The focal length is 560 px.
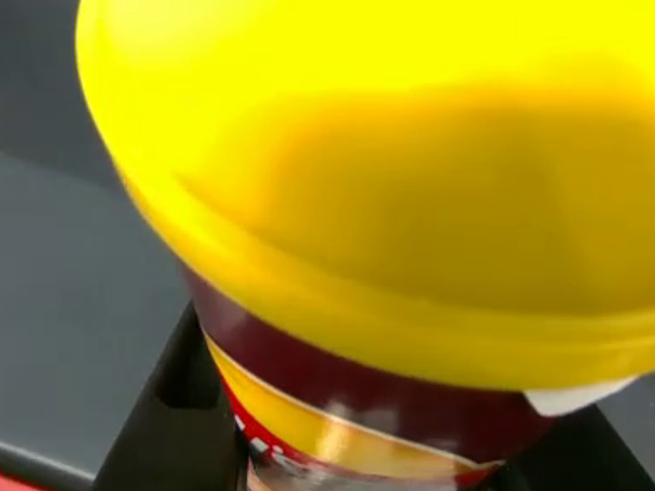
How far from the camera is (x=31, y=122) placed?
0.986 feet

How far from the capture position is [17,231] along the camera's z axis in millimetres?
264

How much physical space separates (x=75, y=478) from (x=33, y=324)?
0.07m

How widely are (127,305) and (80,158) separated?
0.09 meters

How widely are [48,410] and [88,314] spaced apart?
46 millimetres

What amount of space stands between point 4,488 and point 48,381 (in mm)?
43

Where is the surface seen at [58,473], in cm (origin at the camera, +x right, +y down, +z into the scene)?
(-10.6, 9.0, 21.2)

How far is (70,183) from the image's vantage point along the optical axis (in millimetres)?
285

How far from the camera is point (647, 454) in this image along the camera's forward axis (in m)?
0.28

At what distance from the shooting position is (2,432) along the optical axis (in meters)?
0.21

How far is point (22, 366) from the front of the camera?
23.0cm

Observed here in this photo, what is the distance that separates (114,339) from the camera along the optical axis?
0.25 m

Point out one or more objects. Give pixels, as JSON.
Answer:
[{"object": "yellow lid", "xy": [454, 159]}]

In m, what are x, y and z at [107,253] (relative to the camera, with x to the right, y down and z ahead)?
(-0.108, 0.004, 0.268)

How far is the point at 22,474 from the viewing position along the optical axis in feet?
0.69
